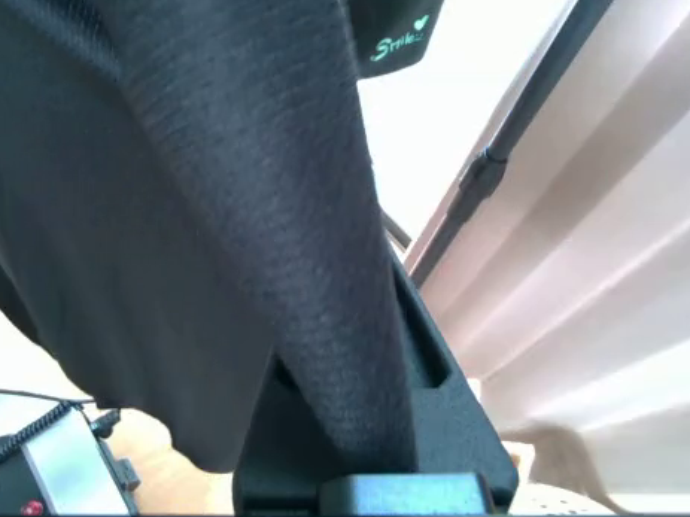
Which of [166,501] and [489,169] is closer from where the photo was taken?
[489,169]

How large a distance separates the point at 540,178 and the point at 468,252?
0.232m

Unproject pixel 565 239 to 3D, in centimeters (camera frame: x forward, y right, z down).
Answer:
(67.7, 30.1, -2.6)

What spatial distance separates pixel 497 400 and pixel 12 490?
3.101ft

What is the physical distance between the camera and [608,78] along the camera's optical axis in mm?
557

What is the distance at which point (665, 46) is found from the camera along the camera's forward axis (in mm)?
500

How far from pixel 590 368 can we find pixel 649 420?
0.416 ft

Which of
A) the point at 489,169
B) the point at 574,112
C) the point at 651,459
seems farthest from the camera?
the point at 651,459

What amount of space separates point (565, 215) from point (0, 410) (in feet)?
3.150

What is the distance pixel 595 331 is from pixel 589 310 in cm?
3.5

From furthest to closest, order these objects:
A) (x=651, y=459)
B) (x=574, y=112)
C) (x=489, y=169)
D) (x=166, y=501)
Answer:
(x=166, y=501), (x=651, y=459), (x=574, y=112), (x=489, y=169)

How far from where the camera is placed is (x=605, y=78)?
1.832ft

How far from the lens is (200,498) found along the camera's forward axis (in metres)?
0.998

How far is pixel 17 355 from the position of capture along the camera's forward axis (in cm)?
106.2

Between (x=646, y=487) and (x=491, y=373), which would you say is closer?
(x=646, y=487)

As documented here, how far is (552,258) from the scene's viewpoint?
2.348ft

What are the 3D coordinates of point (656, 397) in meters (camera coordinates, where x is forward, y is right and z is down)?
(0.725, 0.453, 0.203)

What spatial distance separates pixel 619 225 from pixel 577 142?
0.119 meters

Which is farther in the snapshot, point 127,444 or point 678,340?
point 127,444

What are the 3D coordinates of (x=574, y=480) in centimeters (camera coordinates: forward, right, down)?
(94.9, 44.3, 43.0)

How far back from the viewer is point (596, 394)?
0.774 meters

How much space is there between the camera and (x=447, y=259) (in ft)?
3.112

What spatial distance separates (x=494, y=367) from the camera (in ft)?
3.516
